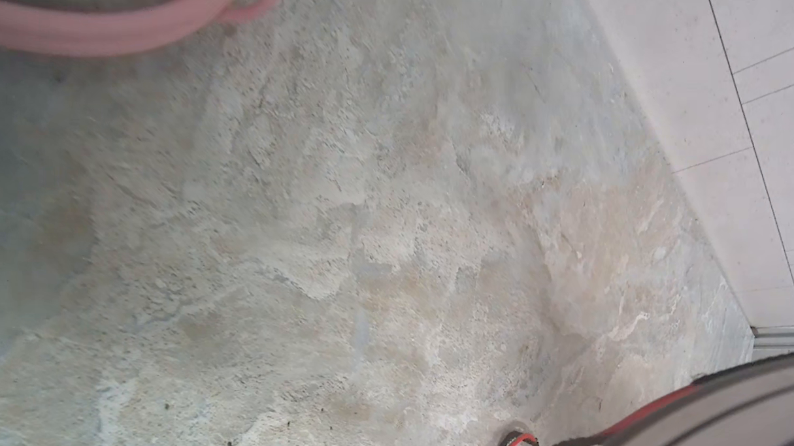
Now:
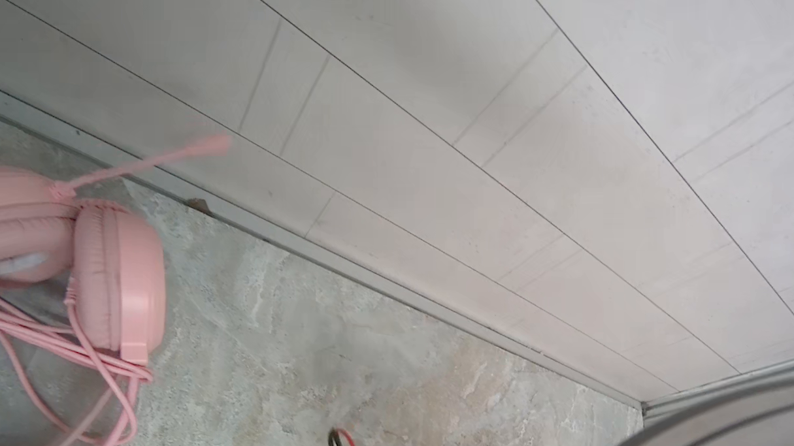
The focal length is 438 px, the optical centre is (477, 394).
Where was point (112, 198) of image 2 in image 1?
out of view
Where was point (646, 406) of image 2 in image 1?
[756, 333]
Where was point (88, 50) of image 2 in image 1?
out of view
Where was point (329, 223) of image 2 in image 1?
out of view
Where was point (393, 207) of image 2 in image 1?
out of view
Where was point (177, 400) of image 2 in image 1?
[324, 15]
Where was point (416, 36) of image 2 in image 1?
out of view
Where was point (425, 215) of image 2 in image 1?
out of view
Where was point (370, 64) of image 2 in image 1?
out of view
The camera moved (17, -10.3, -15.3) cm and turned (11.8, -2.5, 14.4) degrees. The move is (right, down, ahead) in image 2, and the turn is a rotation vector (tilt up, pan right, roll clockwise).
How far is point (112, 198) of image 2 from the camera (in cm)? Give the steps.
Match in image 1: out of view, so can't triangulate
Depth by eye ≈ 39.2 cm
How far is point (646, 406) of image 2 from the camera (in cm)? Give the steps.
Match in image 1: (756, 333)
Lens distortion: small
Without the rotation = (756, 333) rotated by (-11.8, 2.5, -14.4) degrees = (763, 352)
Disparity in x = 763 − 646 = 117 px
Pixels from centre = 763 − 477 = 286 px
Depth = (focal length × move right − pixels from centre × move ahead) ÷ disparity = (438 × 17 − 286 × (-15.3)) ÷ 117 = (7446 − (-4375.8)) ÷ 117 = 11821.8 ÷ 117 = 101.0 cm
